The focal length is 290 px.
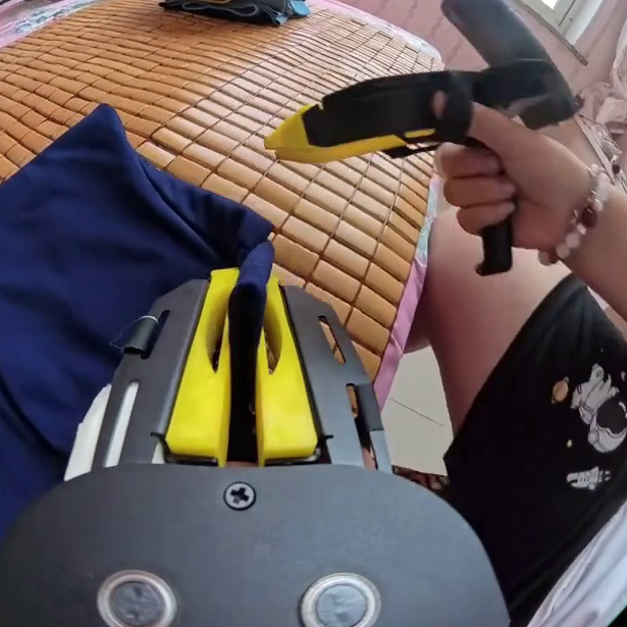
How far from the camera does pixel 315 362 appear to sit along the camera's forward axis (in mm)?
85

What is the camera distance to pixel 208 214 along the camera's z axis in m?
0.18

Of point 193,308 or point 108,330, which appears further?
point 108,330

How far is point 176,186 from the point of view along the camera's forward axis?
0.605ft

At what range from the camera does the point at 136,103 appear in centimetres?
21.5

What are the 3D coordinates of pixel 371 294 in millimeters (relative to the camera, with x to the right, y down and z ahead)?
(47, -15, 233)

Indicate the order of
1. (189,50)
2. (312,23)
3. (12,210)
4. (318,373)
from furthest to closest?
1. (312,23)
2. (189,50)
3. (12,210)
4. (318,373)

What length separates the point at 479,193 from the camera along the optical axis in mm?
150

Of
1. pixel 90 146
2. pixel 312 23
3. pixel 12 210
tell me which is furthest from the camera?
pixel 312 23

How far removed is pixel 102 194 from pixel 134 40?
36.9cm

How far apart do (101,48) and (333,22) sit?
1.714 feet

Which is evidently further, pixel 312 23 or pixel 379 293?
pixel 312 23

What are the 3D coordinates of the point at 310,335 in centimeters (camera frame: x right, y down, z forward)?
(-0.1, 0.7, 9.3)

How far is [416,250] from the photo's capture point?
273 millimetres

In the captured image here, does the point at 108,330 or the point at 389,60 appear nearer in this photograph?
the point at 108,330

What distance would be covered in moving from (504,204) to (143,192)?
0.24 meters

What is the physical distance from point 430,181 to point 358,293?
20.1 centimetres

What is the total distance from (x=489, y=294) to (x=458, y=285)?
0.03 m

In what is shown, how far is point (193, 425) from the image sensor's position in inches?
2.51

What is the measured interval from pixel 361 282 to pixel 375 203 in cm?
9.1

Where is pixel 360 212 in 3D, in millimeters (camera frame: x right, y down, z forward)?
(46, -92, 257)

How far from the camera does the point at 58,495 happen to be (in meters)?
0.04

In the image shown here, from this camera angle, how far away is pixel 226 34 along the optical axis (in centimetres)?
31.3
